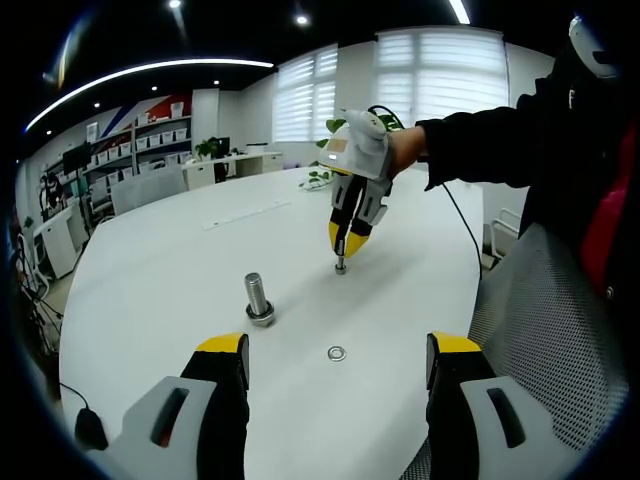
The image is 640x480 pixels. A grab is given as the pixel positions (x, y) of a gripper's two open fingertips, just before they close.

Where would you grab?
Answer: [[239, 302], [273, 295]]

